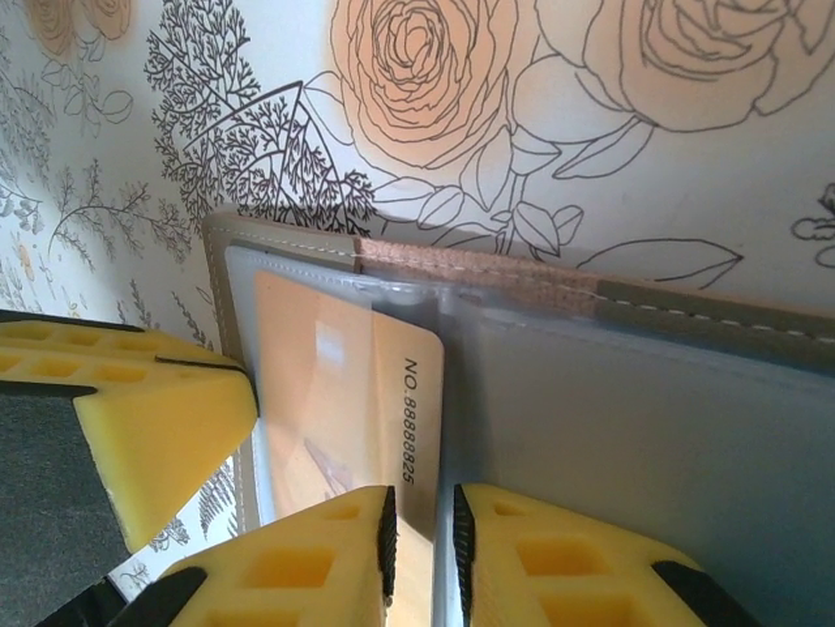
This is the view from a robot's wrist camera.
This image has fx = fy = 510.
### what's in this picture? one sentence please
a close-up of yellow gripper fingers over an open holder with clear plastic sleeves and a gold-brown card inside, all on a white surface with a floral print.

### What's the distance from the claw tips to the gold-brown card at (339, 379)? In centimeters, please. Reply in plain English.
The distance separating the gold-brown card at (339, 379) from the fingertips is 3.3 centimetres.

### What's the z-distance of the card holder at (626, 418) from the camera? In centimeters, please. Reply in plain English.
The z-distance from the camera to the card holder at (626, 418) is 7.5 centimetres.

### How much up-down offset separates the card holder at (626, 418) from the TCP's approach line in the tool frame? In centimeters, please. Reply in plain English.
In the end effector frame, the vertical misalignment between the approach axis and the card holder at (626, 418) is 2.6 centimetres up.

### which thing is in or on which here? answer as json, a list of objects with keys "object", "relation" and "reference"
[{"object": "gold-brown card", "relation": "in", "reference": "card holder"}, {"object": "card holder", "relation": "on", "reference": "floral-patterned surface"}]

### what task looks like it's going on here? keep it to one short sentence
a gripper seems to be handling a card in a holder, either putting it in or taking it out.

